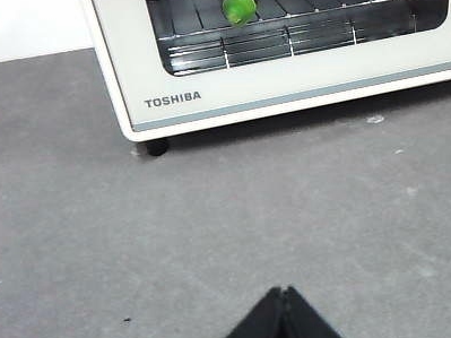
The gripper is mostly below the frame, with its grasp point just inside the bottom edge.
Prompt: Relative to the gripper, is the oven at x=222, y=25 on the left?
[a] Yes
[b] No
Response: [a] Yes

Prompt: What's the remaining forward stroke to the oven at x=222, y=25?
[a] 11.3 inches
[b] 6.6 inches
[c] 19.6 inches
Response: [a] 11.3 inches

